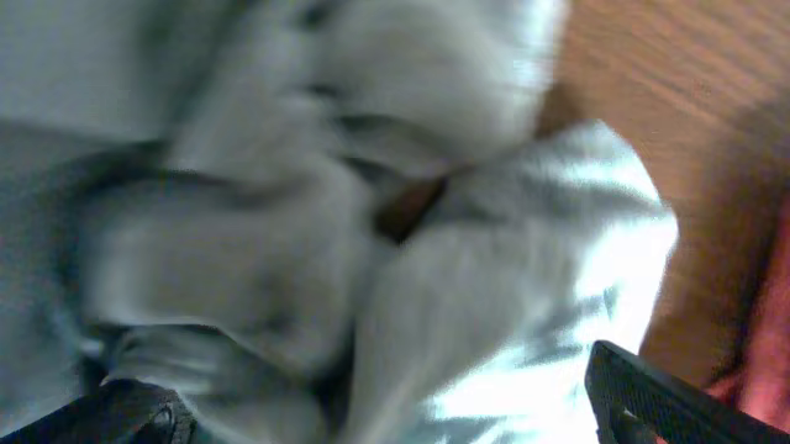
How much farther forward along the gripper's axis is the red garment located at (753, 390) than the fingertips?
~2.5 centimeters.
Which way is the red garment located at (753, 390) from the fingertips, left or right, and how far?
12.1 centimeters right.
How far is the red garment located at (753, 390) displaced vertically from the end effector's aim, in the end effector frame?
3.8 centimeters down.
